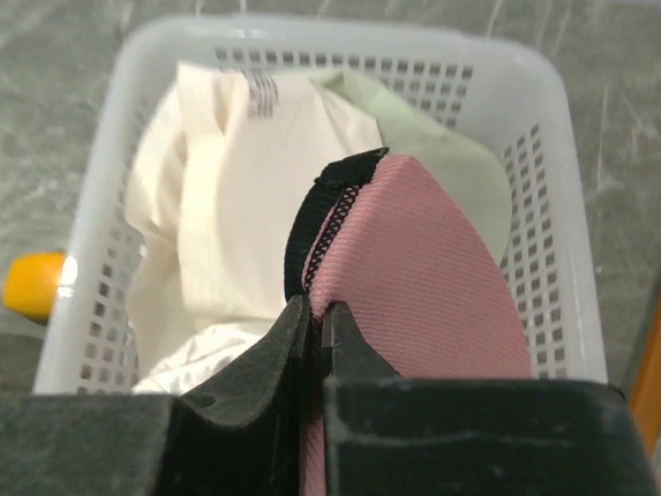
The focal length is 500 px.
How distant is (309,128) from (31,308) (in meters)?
0.218

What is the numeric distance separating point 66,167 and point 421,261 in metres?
0.327

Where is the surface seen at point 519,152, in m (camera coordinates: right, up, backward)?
(0.121, 0.061, -0.316)

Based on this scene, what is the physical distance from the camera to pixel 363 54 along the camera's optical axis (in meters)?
0.311

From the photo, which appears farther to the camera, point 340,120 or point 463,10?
point 463,10

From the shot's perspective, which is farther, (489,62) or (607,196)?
(607,196)

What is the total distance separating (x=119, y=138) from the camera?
0.901 ft

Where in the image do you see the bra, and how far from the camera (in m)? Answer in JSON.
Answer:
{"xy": [421, 288], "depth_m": 0.155}

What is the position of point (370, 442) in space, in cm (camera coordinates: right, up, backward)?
(0.3, -1.2, -3.1)

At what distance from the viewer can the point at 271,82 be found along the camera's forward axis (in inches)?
10.29

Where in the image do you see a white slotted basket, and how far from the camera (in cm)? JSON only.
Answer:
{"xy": [339, 28], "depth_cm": 30.8}

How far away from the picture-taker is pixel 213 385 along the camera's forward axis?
0.274 ft

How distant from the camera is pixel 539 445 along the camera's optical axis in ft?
0.102

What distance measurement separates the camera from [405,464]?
0.100 ft

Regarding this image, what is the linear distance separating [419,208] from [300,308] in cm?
5.2

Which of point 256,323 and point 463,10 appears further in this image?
point 463,10

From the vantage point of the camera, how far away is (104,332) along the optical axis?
25.6 centimetres

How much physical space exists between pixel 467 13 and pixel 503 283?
36.2 centimetres

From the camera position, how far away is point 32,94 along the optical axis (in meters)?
0.401
